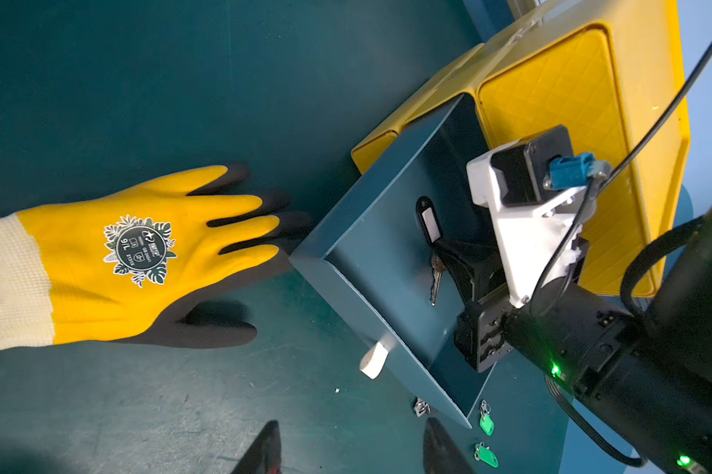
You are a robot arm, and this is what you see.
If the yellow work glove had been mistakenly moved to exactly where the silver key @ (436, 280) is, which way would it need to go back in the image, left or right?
left
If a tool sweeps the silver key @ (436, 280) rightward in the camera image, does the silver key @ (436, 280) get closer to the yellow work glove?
no
